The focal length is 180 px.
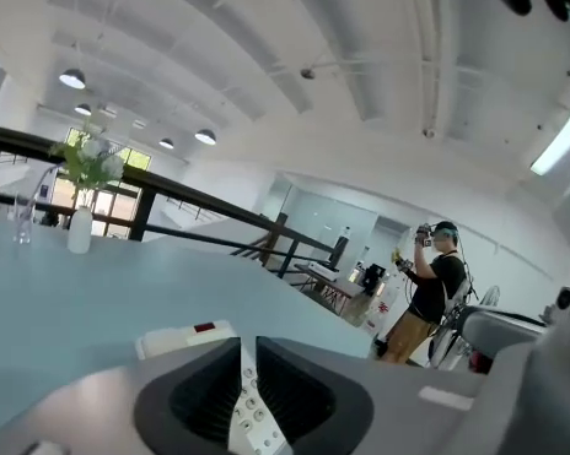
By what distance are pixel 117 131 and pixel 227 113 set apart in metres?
3.44

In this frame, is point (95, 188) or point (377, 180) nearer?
point (95, 188)

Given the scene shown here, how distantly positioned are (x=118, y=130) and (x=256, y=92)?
167.18 inches

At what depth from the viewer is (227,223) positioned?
9.151 ft

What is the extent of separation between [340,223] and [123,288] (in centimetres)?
488.0

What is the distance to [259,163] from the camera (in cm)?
455.8

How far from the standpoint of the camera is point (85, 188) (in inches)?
11.61

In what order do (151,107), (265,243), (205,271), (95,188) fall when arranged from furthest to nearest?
(151,107) > (265,243) > (205,271) > (95,188)

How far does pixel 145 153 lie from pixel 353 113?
6251mm

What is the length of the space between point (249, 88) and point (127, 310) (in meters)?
4.88

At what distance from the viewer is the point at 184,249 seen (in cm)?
75.2

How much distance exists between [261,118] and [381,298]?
205.13 inches

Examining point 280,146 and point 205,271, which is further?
point 280,146

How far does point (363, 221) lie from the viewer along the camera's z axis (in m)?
4.61

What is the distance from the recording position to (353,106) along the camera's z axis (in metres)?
3.05

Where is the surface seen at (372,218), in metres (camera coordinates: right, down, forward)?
(2.165, -0.232, 4.531)

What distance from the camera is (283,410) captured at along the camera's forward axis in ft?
0.22

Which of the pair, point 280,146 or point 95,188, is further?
point 280,146

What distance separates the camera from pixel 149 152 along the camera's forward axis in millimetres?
5135

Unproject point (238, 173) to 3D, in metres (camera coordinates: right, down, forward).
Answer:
(-1.235, -1.522, 4.960)

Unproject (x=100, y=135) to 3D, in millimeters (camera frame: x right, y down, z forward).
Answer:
(-400, -227, 271)

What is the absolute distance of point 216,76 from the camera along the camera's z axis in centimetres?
343.4

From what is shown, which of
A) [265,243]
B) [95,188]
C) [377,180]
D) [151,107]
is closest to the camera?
[95,188]
